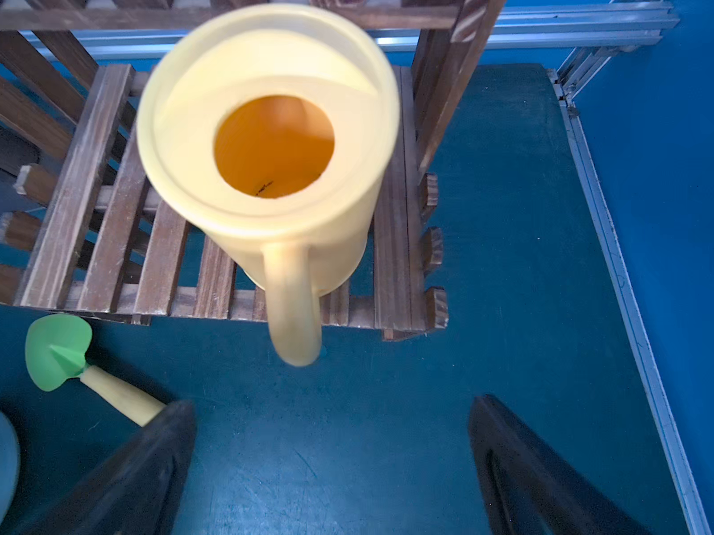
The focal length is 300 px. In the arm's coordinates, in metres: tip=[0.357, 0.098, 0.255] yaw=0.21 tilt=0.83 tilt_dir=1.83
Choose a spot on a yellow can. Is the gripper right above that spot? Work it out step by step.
Yellow can: at (184, 153)
Spot straight below the gripper: (329, 392)
Gap right in the image ~ -0.044 m
Gap up in the image ~ 0.078 m
Image right, in the arm's axes = (cos(yaw), sin(yaw)) = (cos(0.21), sin(0.21)) = (0.978, 0.208)
Image up, in the arm's axes = (-sin(yaw), cos(yaw)) = (-0.208, 0.978)
Move = gap right * image right + gap up * image up = -0.044 * (0.978, 0.208) + 0.078 * (-0.208, 0.978) = (-0.059, 0.067) m
Goal = tip + move = (0.357, 0.098) + (-0.059, 0.067) = (0.298, 0.165) m
Length of the move = sqrt((-0.059)**2 + 0.067**2) = 0.089 m
Lined up (within 0.02 m)? 0.089 >= 0.02, so no
